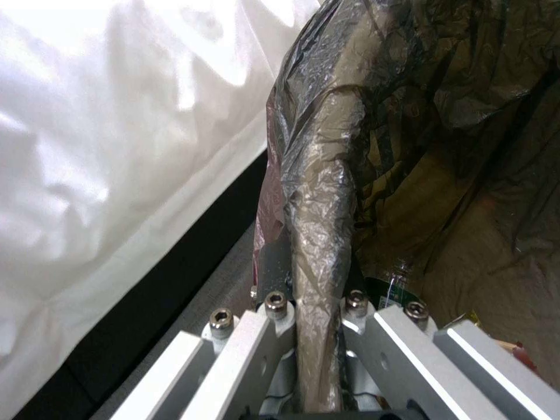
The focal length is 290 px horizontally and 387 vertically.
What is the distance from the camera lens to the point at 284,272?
0.118 m

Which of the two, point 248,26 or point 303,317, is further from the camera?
point 248,26

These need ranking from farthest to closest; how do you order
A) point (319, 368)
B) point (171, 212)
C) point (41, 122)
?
point (171, 212)
point (41, 122)
point (319, 368)

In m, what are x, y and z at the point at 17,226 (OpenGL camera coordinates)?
(-0.150, -0.006, -0.164)

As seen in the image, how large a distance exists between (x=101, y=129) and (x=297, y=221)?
153 millimetres

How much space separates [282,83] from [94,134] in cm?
12.8

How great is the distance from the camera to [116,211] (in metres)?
0.203

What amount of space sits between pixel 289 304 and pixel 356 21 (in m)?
0.098

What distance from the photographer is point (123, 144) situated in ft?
0.656

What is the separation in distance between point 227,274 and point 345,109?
1.025ft

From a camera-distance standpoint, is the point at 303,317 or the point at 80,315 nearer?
the point at 303,317

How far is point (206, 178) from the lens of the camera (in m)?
0.259

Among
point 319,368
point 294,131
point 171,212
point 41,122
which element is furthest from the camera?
point 171,212

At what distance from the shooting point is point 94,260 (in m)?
0.198

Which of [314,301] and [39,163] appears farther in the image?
[39,163]

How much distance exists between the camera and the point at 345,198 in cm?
11.4

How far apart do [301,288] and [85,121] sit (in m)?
0.166

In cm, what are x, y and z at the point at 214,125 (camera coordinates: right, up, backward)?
(-5.6, 5.7, -25.1)

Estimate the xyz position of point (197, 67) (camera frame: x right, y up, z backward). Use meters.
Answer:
(-0.065, 0.088, -0.232)

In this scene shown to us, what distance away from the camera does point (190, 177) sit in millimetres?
246

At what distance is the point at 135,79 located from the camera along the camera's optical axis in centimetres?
20.1

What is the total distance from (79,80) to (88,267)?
0.301 ft

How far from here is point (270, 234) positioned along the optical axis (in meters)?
0.150
